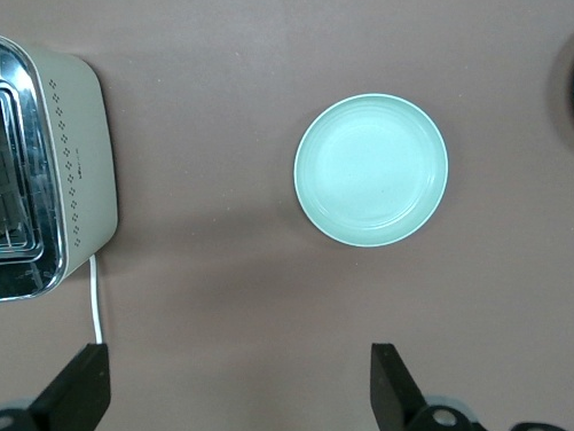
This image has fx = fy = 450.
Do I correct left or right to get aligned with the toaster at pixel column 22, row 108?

Left

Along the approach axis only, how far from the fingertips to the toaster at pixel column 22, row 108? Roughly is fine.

24 cm

